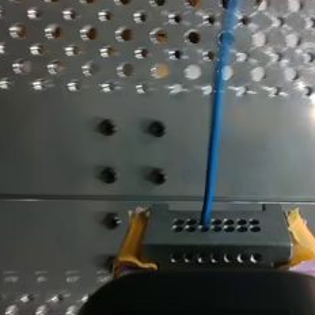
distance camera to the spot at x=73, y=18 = 24.7 centimetres
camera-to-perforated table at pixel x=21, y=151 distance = 26.4 centimetres
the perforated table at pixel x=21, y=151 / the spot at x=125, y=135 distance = 6.4 centimetres
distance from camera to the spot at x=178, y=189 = 26.1 centimetres
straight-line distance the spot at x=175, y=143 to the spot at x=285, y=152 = 7.0 centimetres
